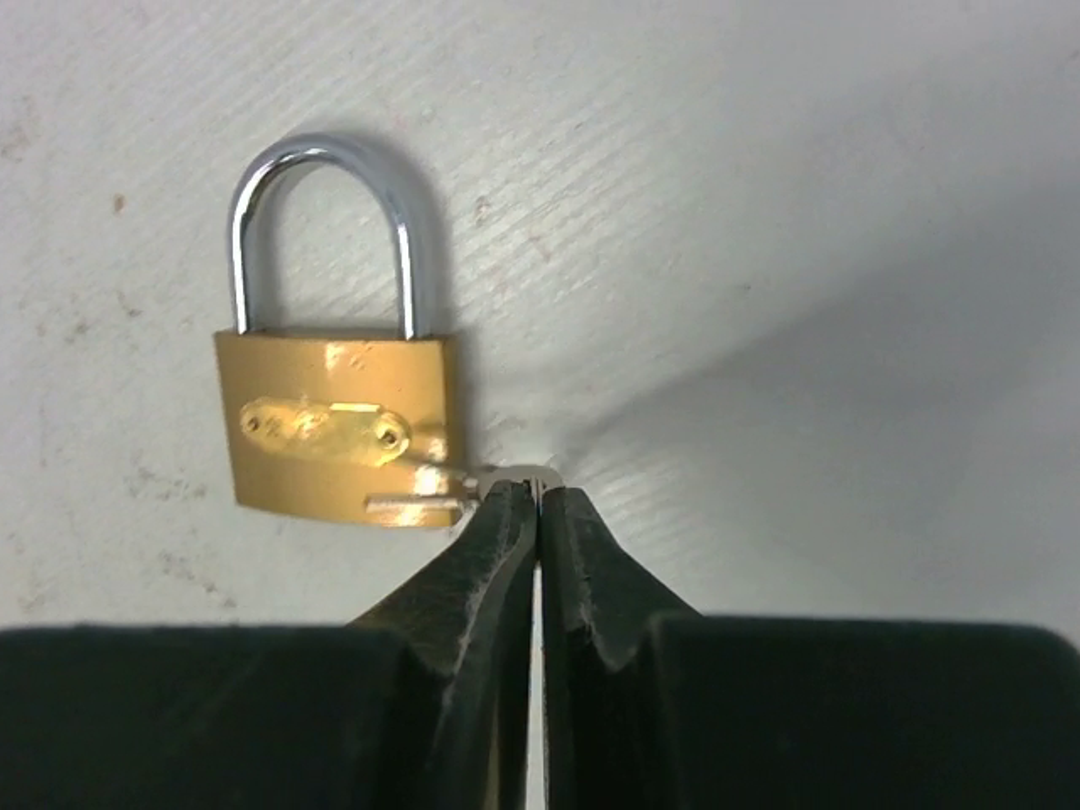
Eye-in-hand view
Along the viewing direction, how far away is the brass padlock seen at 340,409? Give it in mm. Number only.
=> 189
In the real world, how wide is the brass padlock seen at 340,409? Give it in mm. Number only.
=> 59
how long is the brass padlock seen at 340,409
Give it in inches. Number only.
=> 4.0
